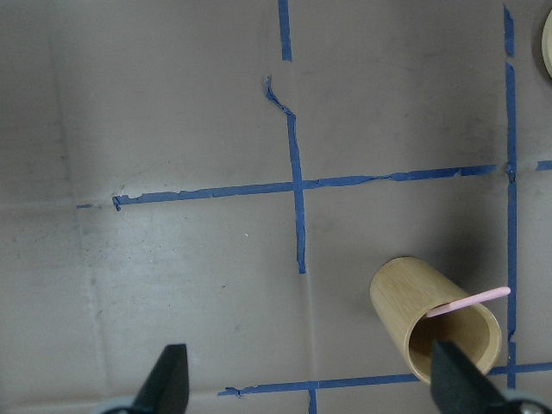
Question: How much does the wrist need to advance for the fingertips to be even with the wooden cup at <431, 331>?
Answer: about 9.9 in

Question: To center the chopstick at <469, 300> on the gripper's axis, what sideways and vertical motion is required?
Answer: right 5.6 in, down 1.2 in

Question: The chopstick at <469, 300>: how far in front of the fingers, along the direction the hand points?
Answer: about 6.2 in

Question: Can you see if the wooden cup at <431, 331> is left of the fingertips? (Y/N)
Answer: N

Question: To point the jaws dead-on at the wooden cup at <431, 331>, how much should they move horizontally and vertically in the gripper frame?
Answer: right 5.9 in, down 3.8 in

